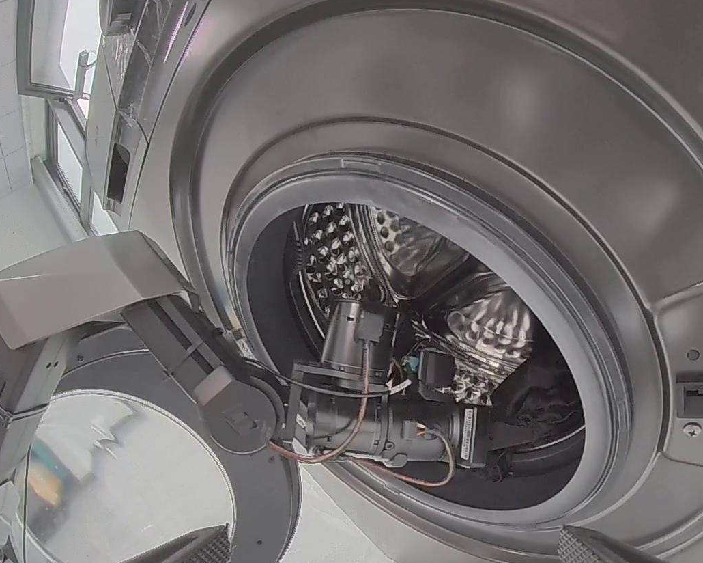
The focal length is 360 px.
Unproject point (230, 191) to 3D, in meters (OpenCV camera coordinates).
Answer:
(-0.083, -0.063, 0.242)

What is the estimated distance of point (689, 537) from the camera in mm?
115

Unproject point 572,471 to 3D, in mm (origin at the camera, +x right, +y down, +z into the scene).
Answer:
(161, 134, 203)

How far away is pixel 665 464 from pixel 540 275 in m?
0.124

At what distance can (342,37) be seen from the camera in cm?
13.1

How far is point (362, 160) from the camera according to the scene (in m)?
0.155

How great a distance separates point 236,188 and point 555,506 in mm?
307

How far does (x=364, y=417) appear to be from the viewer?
24.0 centimetres

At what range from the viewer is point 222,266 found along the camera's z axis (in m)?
0.309

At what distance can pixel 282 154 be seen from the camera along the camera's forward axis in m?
0.193

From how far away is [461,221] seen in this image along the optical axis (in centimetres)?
13.6

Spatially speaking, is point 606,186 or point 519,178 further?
point 519,178

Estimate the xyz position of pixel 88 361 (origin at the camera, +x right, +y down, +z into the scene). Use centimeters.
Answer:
(-27.5, 7.1, 31.7)

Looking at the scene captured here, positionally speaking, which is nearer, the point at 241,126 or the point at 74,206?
the point at 241,126

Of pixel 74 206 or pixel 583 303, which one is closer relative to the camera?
pixel 583 303

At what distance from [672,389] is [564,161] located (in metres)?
0.104

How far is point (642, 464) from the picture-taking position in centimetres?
13.0

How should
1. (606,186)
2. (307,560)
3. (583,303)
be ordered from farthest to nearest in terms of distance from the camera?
1. (307,560)
2. (583,303)
3. (606,186)

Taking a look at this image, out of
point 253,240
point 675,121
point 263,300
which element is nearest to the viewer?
point 675,121

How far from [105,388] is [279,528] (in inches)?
10.35

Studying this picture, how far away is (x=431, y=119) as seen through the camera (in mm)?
132

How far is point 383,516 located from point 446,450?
0.232 meters

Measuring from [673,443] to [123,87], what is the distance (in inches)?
15.74
